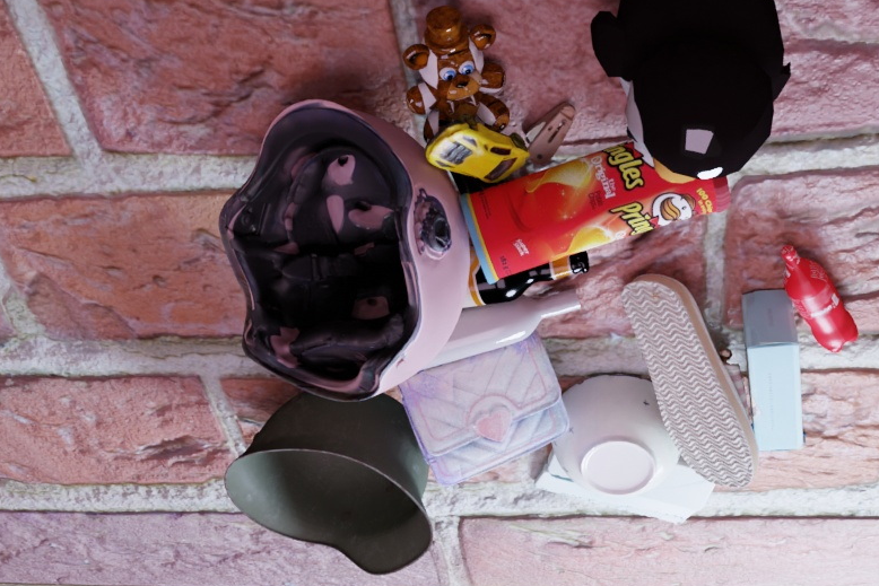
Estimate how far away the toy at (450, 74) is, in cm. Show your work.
Opposite edges: (433, 8), (433, 138)
True span ≈ 10.7 cm
Span in pixels = 138 - 8 = 130 px
Focal length ≈ 1040 px
Depth = focal length · true span / span in pixels = 1040 · 10.7 / 130 = 85.6 cm
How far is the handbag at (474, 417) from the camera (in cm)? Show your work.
Opposite edges: (415, 437), (558, 380)
True span ≈ 16.2 cm
Span in pixels = √((558 - 415)² + (437 - 380)²) = 154 px
Depth = focal length · true span / span in pixels = 1040 · 16.2 / 154 = 109.4 cm
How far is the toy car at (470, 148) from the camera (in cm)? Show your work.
Opposite edges: (435, 136), (522, 167)
True span ≈ 7.7 cm
Span in pixels = √((522 - 435)² + (167 - 136)²) = 92 px
Depth = focal length · true span / span in pixels = 1040 · 7.7 / 92 = 87.0 cm
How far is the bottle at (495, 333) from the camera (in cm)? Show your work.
Opposite edges: (444, 346), (580, 307)
True span ≈ 14.4 cm
Span in pixels = √((580 - 444)² + (346 - 307)²) = 141 px
Depth = focal length · true span / span in pixels = 1040 · 14.4 / 141 = 106.2 cm
